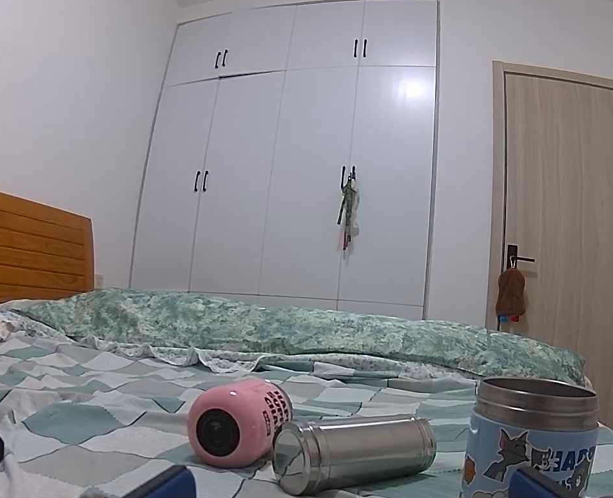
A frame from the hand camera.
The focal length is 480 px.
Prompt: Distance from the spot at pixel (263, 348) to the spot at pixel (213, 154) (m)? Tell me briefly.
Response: Roughly 1.8 m in a straight line.

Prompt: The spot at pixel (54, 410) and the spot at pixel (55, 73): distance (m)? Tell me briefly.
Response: Roughly 2.2 m.

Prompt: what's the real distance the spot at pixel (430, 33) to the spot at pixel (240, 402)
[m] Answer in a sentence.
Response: It's about 2.7 m.

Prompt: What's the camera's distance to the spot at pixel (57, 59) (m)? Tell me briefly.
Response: 2.1 m.

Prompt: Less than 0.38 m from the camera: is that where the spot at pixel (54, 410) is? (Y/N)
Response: N

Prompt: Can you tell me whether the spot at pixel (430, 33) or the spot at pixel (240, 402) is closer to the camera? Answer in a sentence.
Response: The spot at pixel (240, 402) is closer to the camera.

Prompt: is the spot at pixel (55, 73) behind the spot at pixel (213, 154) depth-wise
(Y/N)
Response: N

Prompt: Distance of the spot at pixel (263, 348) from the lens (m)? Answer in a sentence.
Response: It's 1.2 m away.

